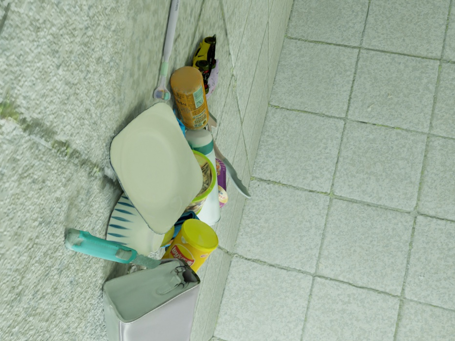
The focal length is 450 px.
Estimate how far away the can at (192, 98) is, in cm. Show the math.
Edge pixels: (183, 66), (195, 129)
Actual span across the line of sight ≈ 12.1 cm
Span in the image = √((195 - 183)² + (129 - 66)²) = 64 px
Distance = focal length · actual span / span in the image = 450 · 12.1 / 64 = 85.1 cm
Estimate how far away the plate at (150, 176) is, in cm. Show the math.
Edge pixels: (133, 119), (179, 217)
Actual span across the line of sight ≈ 16.1 cm
Span in the image = √((179 - 133)² + (217 - 119)²) = 108 px
Distance = focal length · actual span / span in the image = 450 · 16.1 / 108 = 67.1 cm
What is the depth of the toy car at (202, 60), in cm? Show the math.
Edge pixels: (207, 36), (207, 93)
Actual span across the line of sight ≈ 11.6 cm
Span in the image = 93 - 36 = 57 px
Distance = focal length · actual span / span in the image = 450 · 11.6 / 57 = 91.6 cm
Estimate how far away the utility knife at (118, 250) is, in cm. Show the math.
Edge pixels: (65, 236), (160, 263)
Actual span across the line of sight ≈ 13.6 cm
Span in the image = √((160 - 65)² + (263 - 236)²) = 99 px
Distance = focal length · actual span / span in the image = 450 · 13.6 / 99 = 61.8 cm
